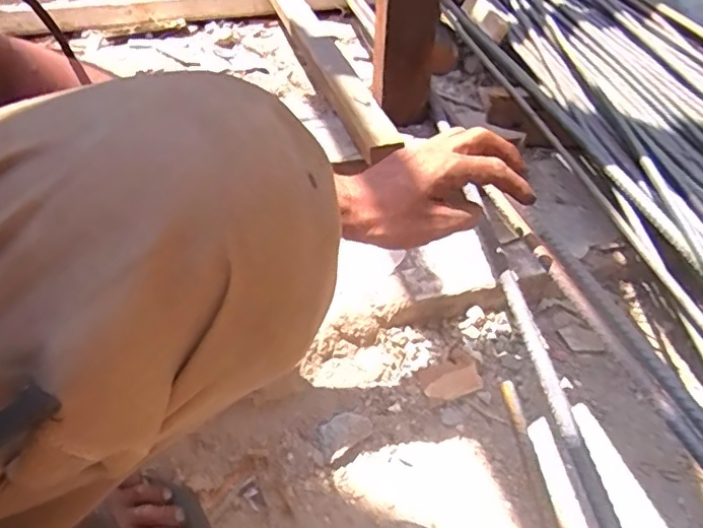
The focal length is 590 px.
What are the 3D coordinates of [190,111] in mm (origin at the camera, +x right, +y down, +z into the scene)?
(-51, -49, 191)

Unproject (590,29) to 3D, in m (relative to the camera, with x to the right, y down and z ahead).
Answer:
(0.351, -0.342, 0.854)

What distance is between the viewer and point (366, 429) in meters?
0.56

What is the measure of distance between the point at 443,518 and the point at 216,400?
1.110 feet

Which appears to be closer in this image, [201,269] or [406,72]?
[201,269]

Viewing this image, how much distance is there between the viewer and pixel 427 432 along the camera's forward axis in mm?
558

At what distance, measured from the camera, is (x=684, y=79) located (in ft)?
2.46

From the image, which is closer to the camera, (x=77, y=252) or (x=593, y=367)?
(x=77, y=252)

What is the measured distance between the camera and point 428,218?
439 mm

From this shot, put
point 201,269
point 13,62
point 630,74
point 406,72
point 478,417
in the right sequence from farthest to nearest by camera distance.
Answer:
point 630,74 > point 406,72 > point 478,417 > point 13,62 > point 201,269

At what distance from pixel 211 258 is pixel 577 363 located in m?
0.52

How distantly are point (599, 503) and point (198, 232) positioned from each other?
0.973 feet

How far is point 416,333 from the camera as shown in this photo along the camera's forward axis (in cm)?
60.5

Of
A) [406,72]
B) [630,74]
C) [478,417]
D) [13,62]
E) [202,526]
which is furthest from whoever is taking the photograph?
[630,74]

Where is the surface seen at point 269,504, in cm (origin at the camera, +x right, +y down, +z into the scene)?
(-7.1, 20.7, 51.5)

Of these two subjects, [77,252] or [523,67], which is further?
[523,67]

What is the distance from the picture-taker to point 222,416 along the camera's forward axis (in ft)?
1.82

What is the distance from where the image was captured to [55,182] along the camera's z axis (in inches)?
7.32

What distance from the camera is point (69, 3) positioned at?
3.414ft

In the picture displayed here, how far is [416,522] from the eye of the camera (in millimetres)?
504

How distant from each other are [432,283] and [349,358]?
0.12 metres

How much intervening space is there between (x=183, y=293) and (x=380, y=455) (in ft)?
1.34

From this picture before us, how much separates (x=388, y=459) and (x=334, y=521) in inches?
2.89
